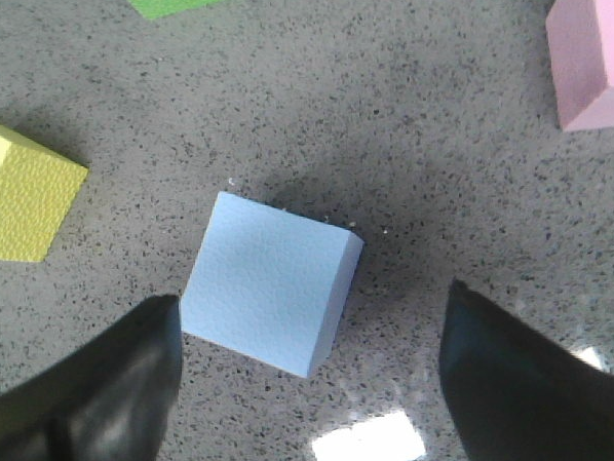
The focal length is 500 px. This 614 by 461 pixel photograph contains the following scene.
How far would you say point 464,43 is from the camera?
26.0cm

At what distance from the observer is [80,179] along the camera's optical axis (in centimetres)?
29.1

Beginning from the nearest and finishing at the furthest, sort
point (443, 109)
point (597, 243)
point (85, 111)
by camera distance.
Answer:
point (597, 243)
point (443, 109)
point (85, 111)

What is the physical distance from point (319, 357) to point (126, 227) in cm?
13.7

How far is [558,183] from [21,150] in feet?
0.85

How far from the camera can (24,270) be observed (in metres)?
0.30

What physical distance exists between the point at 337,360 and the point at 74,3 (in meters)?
0.27

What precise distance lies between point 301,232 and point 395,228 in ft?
0.23

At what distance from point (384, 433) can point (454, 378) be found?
0.504ft

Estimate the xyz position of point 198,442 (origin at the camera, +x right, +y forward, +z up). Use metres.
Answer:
(-0.056, 0.266, -0.108)

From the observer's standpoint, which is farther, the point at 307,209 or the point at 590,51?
the point at 307,209

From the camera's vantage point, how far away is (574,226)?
24.1cm

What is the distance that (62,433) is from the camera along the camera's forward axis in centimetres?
6.9

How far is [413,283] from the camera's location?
0.25 meters

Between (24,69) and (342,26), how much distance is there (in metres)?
0.20

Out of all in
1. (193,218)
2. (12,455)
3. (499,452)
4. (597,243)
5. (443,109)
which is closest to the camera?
(12,455)

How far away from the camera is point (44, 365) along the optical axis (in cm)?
28.8

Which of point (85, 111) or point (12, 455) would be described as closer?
point (12, 455)

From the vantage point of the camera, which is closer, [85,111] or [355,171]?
[355,171]

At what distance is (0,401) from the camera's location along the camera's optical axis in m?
0.07

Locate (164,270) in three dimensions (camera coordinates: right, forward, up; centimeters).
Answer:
(-7.8, 27.9, -2.2)

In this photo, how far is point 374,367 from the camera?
252mm

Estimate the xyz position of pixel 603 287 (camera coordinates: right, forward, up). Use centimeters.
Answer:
(13.7, 23.6, -2.6)
